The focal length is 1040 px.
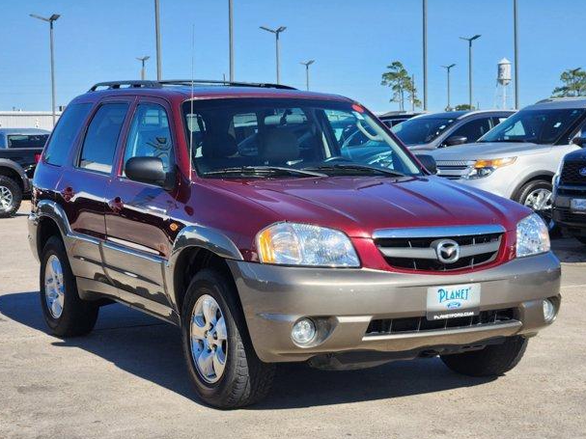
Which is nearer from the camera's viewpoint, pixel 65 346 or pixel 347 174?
pixel 347 174

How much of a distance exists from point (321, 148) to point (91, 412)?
2.11 meters

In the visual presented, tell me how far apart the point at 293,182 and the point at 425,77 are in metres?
31.6

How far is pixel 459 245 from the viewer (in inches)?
200

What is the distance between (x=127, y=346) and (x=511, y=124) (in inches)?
338

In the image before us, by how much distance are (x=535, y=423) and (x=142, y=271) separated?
2.35 metres

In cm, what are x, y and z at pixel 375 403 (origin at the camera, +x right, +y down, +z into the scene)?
(43, 97, 544)

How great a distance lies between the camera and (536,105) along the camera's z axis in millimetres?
14357

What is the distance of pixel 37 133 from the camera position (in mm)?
22351

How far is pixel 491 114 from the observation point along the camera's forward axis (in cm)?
1689

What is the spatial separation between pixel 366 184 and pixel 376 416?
1293 mm

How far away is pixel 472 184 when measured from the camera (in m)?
12.7

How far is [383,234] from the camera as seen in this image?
16.2 feet

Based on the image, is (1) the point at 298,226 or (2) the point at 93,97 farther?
(2) the point at 93,97

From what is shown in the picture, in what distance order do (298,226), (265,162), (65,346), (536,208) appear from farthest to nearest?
(536,208)
(65,346)
(265,162)
(298,226)

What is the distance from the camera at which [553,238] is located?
45.0 feet

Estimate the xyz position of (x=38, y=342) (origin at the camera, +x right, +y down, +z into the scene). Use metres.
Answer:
(-1.77, 0.85, 7.17)

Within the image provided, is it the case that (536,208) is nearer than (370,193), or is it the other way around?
(370,193)

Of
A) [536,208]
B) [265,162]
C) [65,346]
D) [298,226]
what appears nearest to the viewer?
[298,226]

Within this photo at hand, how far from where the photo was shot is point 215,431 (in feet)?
16.2

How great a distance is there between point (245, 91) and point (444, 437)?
2.65m

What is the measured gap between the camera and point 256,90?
21.6ft

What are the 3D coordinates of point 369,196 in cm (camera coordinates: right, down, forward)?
(40, -12, 540)
